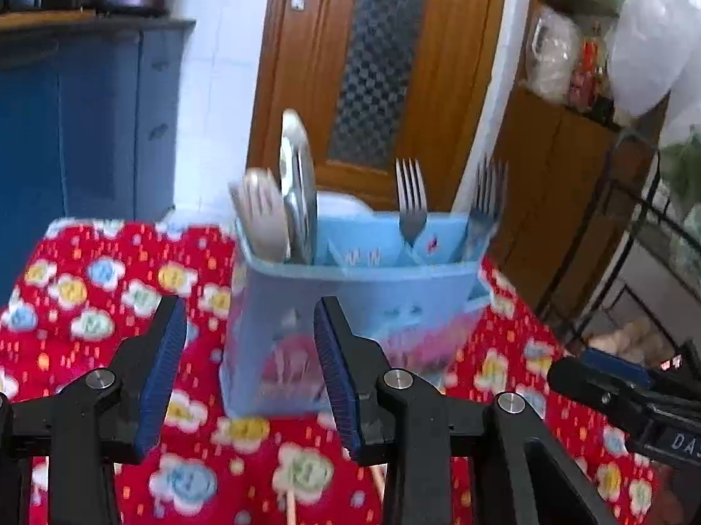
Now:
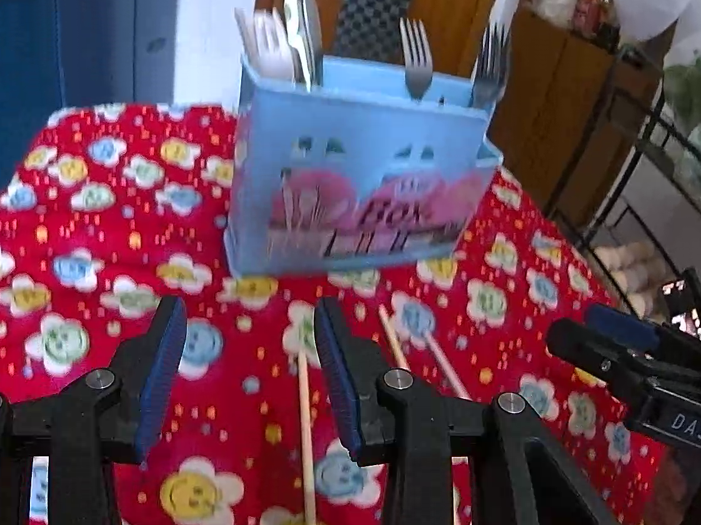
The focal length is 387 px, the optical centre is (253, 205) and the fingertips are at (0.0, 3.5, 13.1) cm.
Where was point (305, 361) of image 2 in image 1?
[293, 498]
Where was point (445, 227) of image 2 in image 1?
[434, 362]
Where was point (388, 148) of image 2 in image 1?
[377, 311]
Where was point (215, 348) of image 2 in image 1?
[210, 488]
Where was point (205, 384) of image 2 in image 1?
[200, 520]
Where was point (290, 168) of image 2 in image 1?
[281, 334]
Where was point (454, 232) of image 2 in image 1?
[444, 362]
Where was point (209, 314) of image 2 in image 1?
[204, 456]
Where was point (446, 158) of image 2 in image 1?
[435, 311]
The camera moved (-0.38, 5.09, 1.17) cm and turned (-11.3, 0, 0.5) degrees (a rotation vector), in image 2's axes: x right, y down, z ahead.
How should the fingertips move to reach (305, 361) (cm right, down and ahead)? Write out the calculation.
Same point in image 1: (293, 498)
Lens distortion: too large to triangulate
Estimated depth ≈ 20.4 cm
Right of the camera ≈ 2.9 cm
Down from the camera ≈ 8.8 cm
From the fingertips = (right, down, depth) − fingertips = (2.9, 8.8, 20.4) − (0.0, 3.5, 13.1) = (2.9, 5.3, 7.3) cm
If I closed now, would that point be between the fingertips? no
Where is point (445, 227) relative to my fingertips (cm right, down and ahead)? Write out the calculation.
Same point in image 1: (434, 362)
Lens distortion: too large to triangulate
Estimated depth ≈ 26.4 cm
Right of the camera ≈ 14.3 cm
Down from the camera ≈ 1.6 cm
From the fingertips = (right, down, depth) − fingertips = (14.3, 1.6, 26.4) − (0.0, 3.5, 13.1) = (14.3, -1.9, 13.3) cm
If I closed now, would that point be between the fingertips? no
